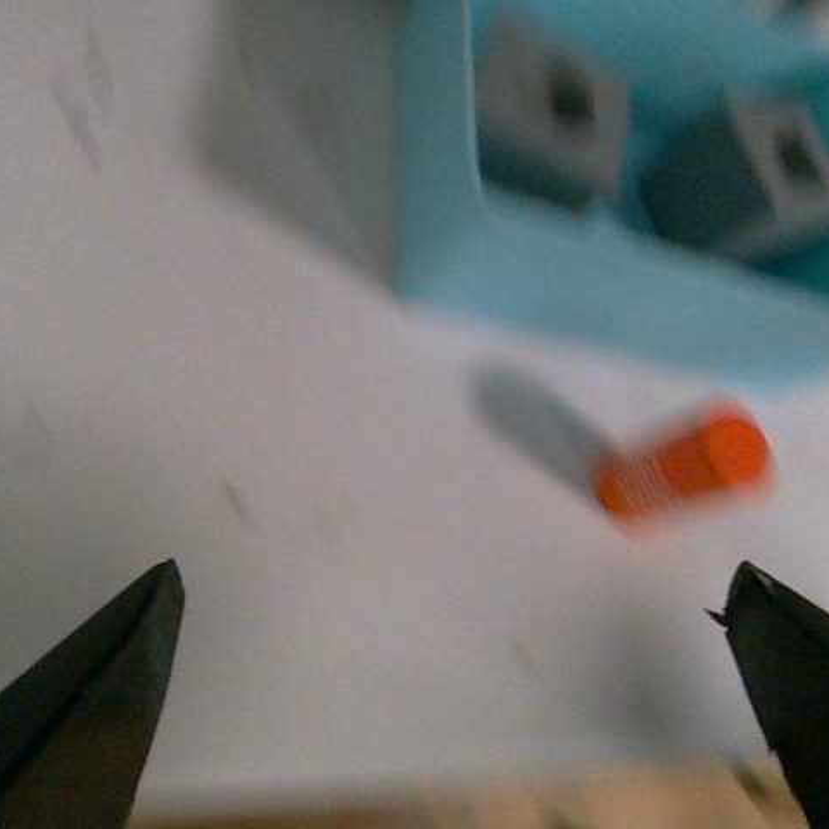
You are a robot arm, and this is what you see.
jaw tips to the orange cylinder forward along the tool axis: 7.5 in
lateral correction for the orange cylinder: Right
